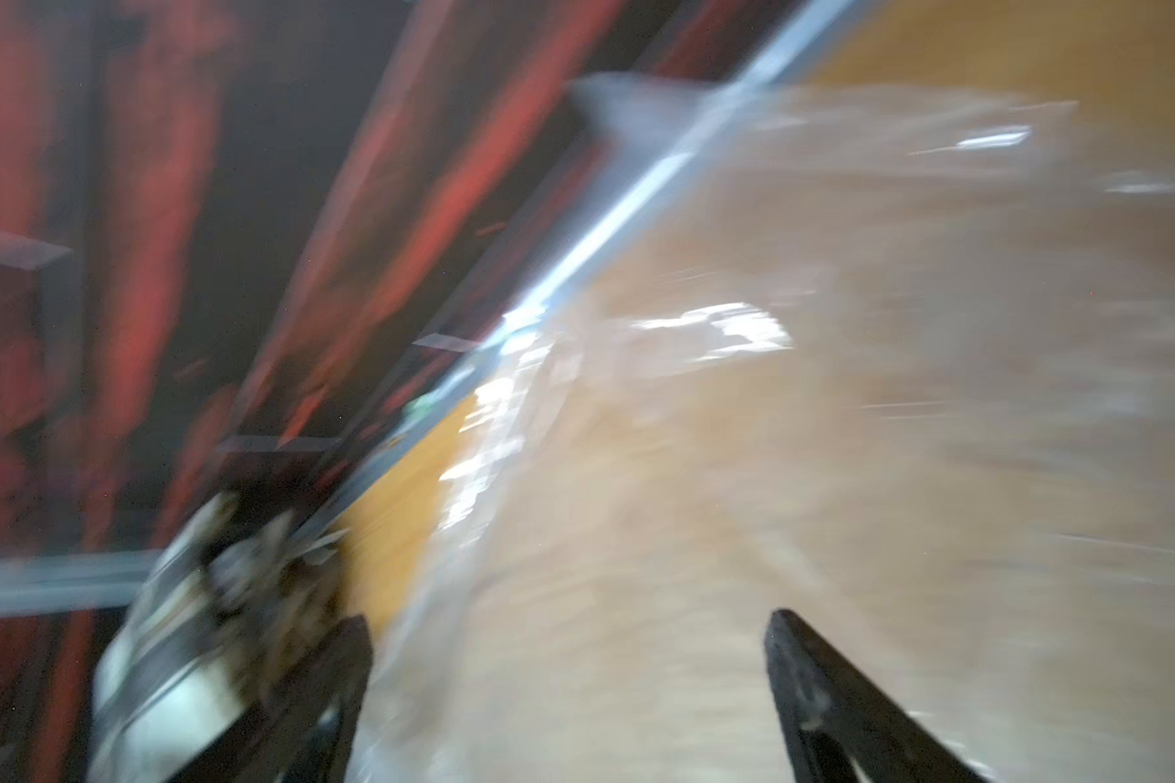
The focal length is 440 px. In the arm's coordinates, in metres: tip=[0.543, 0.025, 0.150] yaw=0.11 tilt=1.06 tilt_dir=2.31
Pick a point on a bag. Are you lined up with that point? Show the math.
Bag: at (803, 407)
Spot straight below the gripper: (787, 595)
Offset right in the image ~ 0.018 m
Offset up in the image ~ 0.072 m
Image right, in the arm's axes = (cos(yaw), sin(yaw)) = (cos(0.11), sin(0.11)) = (0.994, 0.110)
Image up, in the arm's axes = (-sin(yaw), cos(yaw)) = (-0.110, 0.994)
Move = offset right * image right + offset up * image up = 0.018 * (0.994, 0.110) + 0.072 * (-0.110, 0.994) = (0.010, 0.074) m
New position = tip + move = (0.543, 0.025) + (0.010, 0.074) = (0.553, 0.099) m
Length of the move = sqrt(0.010**2 + 0.074**2) = 0.075 m
Lined up (within 0.02 m)? 0.075 >= 0.02, so no
